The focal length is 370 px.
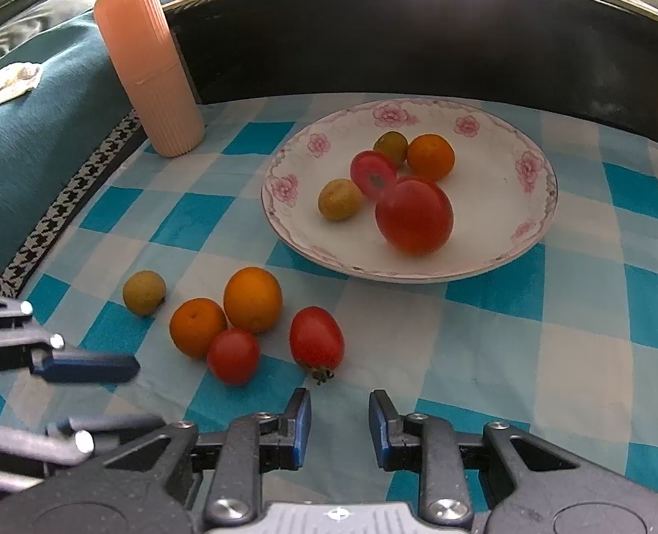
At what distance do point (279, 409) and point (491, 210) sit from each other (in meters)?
0.170

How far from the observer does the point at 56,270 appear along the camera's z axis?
0.274 meters

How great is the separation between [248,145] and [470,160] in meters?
0.198

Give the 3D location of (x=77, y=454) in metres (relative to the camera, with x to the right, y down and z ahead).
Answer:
(-0.094, 0.065, 0.101)

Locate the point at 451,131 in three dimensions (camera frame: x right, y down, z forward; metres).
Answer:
(0.092, -0.106, 0.263)

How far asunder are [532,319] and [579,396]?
0.160ft

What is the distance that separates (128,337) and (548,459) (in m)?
0.235

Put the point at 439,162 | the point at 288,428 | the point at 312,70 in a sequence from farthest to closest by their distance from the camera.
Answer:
1. the point at 312,70
2. the point at 439,162
3. the point at 288,428

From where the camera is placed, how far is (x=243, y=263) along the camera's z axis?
23.6 centimetres

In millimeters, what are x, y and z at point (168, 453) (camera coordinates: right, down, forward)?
(-36, 40, 70)

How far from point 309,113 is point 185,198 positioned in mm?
146

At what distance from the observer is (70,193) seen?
0.993 ft

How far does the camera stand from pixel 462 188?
9.17 inches

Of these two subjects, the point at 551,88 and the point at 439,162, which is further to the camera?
the point at 551,88

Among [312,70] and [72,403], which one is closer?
[72,403]

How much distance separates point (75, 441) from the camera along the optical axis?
103 millimetres

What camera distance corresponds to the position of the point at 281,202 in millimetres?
227

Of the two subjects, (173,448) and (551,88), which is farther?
(551,88)

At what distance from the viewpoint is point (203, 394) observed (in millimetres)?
182

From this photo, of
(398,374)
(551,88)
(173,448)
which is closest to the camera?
(173,448)

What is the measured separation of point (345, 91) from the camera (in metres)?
0.352

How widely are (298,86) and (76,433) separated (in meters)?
0.367

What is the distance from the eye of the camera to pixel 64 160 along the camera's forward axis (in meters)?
0.287
